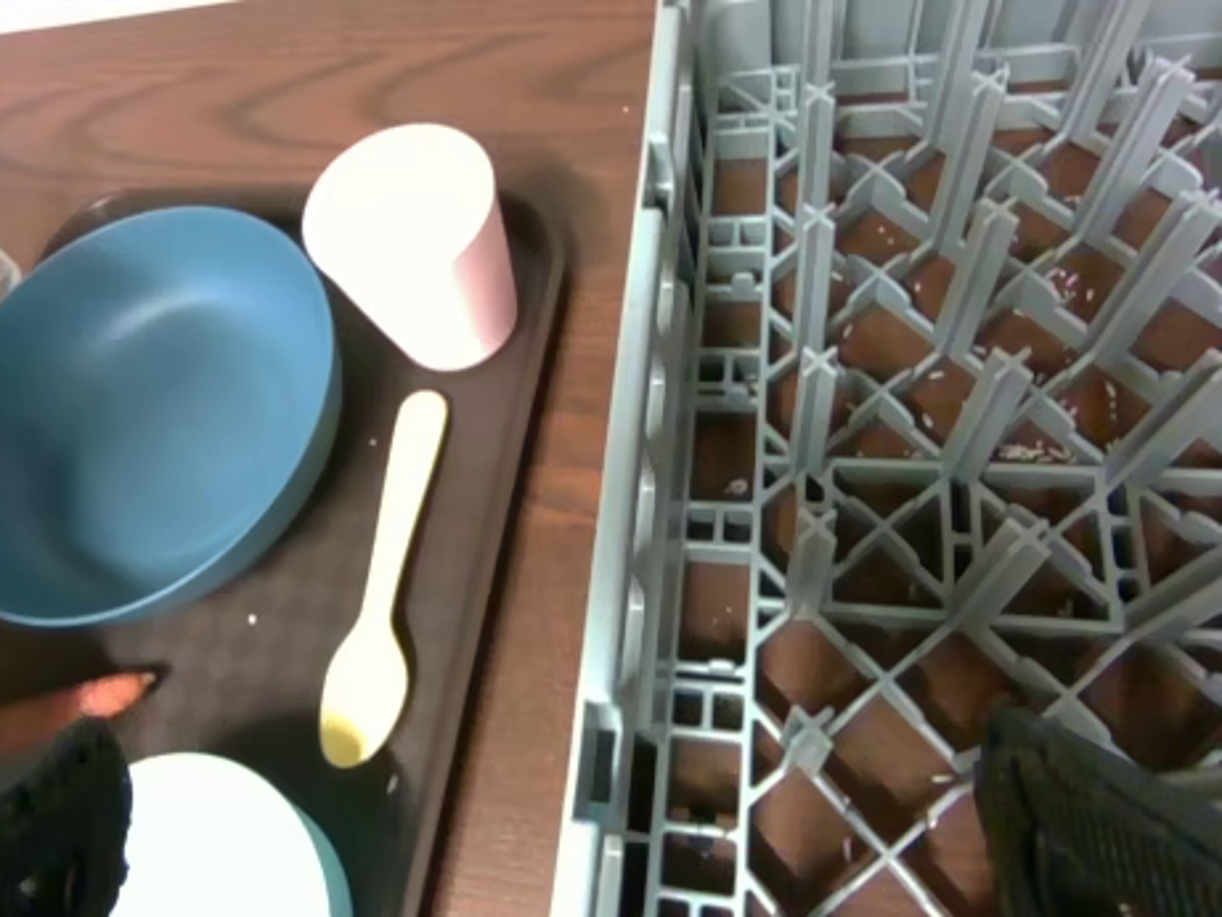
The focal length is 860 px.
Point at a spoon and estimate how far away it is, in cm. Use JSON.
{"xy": [364, 698], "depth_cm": 33.0}
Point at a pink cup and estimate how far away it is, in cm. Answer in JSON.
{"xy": [404, 237], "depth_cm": 32.7}
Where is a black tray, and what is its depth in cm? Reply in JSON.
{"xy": [234, 706], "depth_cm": 34.8}
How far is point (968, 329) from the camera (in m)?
0.315
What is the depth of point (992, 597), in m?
0.265
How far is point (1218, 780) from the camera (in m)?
0.255
